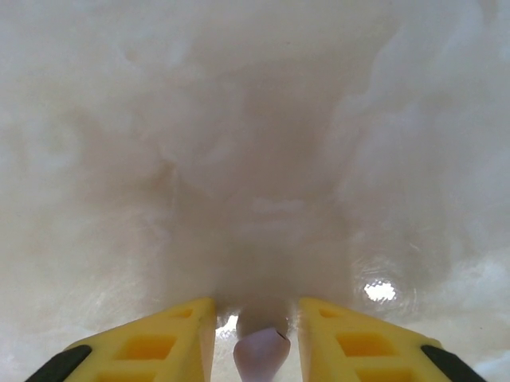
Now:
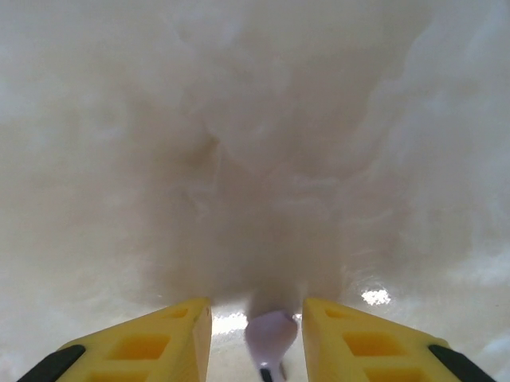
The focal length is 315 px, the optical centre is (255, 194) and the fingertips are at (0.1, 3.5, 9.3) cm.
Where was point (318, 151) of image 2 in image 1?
[280, 173]
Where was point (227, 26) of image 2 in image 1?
[175, 44]
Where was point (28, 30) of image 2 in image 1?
out of view
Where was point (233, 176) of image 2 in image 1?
[192, 201]
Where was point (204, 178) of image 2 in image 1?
[162, 204]
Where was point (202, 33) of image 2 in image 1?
[150, 52]
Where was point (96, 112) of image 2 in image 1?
[44, 139]
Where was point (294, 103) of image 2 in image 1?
[251, 124]
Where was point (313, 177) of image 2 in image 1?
[277, 199]
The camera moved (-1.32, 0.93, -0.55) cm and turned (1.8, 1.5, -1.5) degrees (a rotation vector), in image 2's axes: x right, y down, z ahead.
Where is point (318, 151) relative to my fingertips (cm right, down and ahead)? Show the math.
Match in image 1: (280, 173)
Lens distortion: small
Without the rotation = (280, 173) rotated by (-1.8, -1.5, 1.5) degrees = (272, 184)
Disparity in x = 272 - 318 = -46 px
Pixels from centre = 272 - 255 = 17 px
Depth = (focal length · move right - pixels from centre · move ahead) / disparity = (315 · (-1.32) - 17 · (-0.55)) / (-46) = (-415.8 - (-9.35)) / (-46) = -406.45 / (-46) = 8.8 cm
Right of the camera = (x - centre x) · depth / focal length = (318 - 255) · 8.8 / 315 = 1.8 cm
Down from the camera = (y - centre y) · depth / focal length = (151 - 194) · 8.8 / 315 = -1.2 cm
From the fingertips = (right, down, depth) - fingertips = (1.8, -1.2, 8.8) - (0.1, 3.5, 9.3) = (1.7, -4.7, -0.5) cm
Between the fingers? no
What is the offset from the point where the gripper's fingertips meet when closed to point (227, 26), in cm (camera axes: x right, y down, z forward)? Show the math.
Match in image 1: (175, 44)
Lens distortion: small
Without the rotation = (175, 44) rotated by (-1.8, -1.5, 1.5) degrees = (171, 53)
Disparity in x = 171 - 227 = -56 px
Pixels from centre = 171 - 255 = -84 px
Depth = (focal length · move right - pixels from centre · move ahead) / disparity = (315 · (-1.32) - (-84) · (-0.55)) / (-56) = (-415.8 - 46.2) / (-56) = -462 / (-56) = 8.2 cm
Right of the camera = (x - centre x) · depth / focal length = (227 - 255) · 8.2 / 315 = -0.7 cm
Down from the camera = (y - centre y) · depth / focal length = (26 - 194) · 8.2 / 315 = -4.4 cm
From the fingertips = (right, down, depth) - fingertips = (-0.7, -4.4, 8.2) - (0.1, 3.5, 9.3) = (-0.8, -7.9, -1.1) cm
Between the fingers? no
